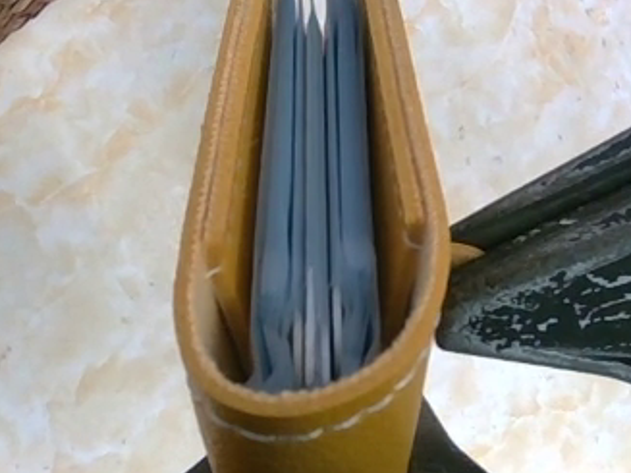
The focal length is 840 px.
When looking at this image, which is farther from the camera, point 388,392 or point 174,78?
point 174,78

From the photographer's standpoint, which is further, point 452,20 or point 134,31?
point 452,20

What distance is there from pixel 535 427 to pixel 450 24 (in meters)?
0.195

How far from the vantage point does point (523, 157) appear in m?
0.407

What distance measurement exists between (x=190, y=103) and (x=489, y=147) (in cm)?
14.8

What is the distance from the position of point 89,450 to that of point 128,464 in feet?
0.049

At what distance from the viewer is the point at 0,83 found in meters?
0.302

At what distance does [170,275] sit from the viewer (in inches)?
12.56

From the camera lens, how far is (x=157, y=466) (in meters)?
0.306

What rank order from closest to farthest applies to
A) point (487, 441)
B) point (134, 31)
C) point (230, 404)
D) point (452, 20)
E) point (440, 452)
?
point (230, 404)
point (440, 452)
point (134, 31)
point (487, 441)
point (452, 20)

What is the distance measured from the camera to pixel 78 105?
12.32 inches

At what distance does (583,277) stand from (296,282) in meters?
0.061

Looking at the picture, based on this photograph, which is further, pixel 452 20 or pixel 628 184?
pixel 452 20

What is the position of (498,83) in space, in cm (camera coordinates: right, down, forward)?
(8.9, -7.4, 40.7)

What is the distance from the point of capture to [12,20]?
0.285 metres

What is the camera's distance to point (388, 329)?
0.236 feet

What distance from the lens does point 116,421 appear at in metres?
0.301

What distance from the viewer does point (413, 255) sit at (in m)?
0.068

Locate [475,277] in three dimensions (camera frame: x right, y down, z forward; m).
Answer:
(0.023, 0.006, 0.120)

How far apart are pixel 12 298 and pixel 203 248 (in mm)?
247

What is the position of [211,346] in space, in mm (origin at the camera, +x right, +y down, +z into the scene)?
(-8, 9, 64)

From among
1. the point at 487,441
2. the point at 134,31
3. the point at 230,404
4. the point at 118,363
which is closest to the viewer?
the point at 230,404

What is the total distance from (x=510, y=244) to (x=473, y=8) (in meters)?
0.310
